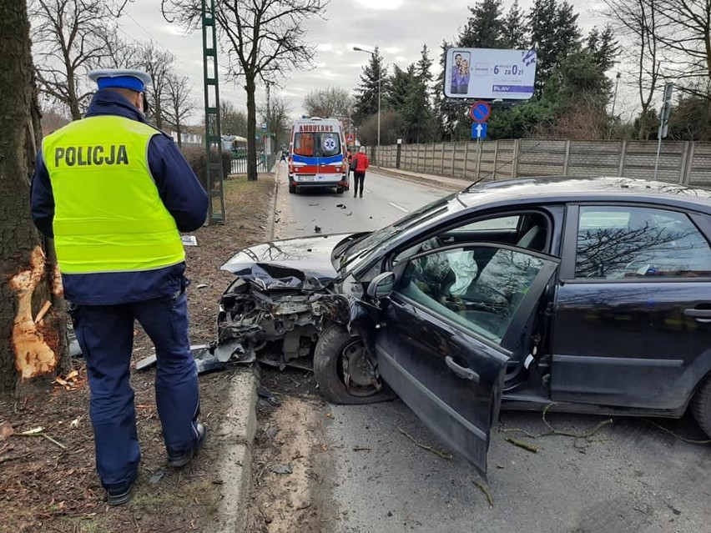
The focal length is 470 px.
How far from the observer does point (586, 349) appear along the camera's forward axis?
8.75ft

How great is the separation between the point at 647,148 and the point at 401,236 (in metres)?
18.5

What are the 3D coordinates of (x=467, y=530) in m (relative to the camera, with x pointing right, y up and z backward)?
(0.55, -1.29, -2.28)

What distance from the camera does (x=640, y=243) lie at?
9.08 feet

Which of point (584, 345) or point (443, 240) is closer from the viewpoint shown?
point (584, 345)

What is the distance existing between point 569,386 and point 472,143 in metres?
23.9

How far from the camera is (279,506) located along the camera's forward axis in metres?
2.44

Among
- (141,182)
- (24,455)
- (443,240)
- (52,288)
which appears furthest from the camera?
(443,240)

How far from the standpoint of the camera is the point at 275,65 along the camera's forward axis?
20328mm

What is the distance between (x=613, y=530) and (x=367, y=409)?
160cm

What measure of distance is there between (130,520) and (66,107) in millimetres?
23509

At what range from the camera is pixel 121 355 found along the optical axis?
220cm

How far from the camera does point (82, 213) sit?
2010 millimetres

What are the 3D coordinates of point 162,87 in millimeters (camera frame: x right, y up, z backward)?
(-13013, 12085, -31578)

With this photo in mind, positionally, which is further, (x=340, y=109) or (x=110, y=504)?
(x=340, y=109)

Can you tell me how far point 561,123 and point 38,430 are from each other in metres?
30.2

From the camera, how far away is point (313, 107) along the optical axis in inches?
2945

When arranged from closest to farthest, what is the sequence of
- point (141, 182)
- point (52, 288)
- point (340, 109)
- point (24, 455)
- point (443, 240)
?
point (141, 182) → point (24, 455) → point (52, 288) → point (443, 240) → point (340, 109)

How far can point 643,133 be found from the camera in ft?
73.5

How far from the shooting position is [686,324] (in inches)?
101

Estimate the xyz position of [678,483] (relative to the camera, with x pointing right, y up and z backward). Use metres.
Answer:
(1.78, -1.19, -2.58)

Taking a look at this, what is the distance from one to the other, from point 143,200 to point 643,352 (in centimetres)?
273

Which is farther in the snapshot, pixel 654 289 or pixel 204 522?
pixel 654 289
